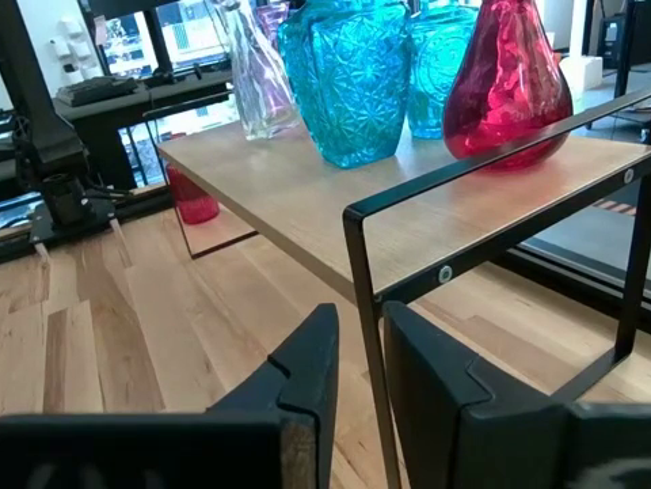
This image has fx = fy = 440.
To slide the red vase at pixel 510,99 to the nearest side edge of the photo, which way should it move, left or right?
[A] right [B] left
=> [A] right
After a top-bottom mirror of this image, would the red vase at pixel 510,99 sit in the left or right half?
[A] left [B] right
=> [B] right
